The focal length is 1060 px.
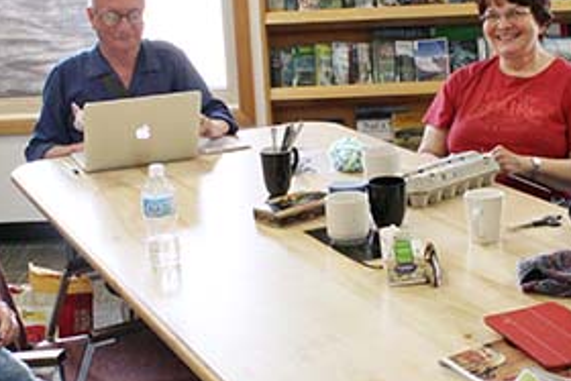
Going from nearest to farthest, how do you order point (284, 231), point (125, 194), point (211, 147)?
1. point (284, 231)
2. point (125, 194)
3. point (211, 147)

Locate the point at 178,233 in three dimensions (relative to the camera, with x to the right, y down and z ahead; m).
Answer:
(-0.24, 0.10, 2.40)

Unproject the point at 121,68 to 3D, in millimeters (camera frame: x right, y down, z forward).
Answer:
(-545, -408, 3530)

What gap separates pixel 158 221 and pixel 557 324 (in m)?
1.13

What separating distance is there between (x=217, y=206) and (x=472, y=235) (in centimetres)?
71

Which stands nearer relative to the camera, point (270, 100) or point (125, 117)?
point (125, 117)

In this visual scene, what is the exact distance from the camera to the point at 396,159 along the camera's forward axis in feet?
8.53

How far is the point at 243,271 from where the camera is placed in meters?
2.09

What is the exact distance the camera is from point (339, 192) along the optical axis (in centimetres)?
227

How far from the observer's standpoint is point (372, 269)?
204 cm

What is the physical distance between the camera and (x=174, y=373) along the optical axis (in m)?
2.36

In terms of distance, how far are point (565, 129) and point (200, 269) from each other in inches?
54.6

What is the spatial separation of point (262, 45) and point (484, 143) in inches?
73.0

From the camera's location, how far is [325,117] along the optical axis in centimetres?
482

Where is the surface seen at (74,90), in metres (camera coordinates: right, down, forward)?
(-0.69, -0.33, 3.49)

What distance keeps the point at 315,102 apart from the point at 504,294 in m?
3.03

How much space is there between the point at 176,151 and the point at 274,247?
39.8 inches

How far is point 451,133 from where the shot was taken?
319 cm

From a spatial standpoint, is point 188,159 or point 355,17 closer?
point 188,159

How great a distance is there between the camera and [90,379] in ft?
7.81

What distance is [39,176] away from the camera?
3.08 m

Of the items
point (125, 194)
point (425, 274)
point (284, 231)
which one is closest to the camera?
point (425, 274)

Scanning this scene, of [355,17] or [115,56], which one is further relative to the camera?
[355,17]
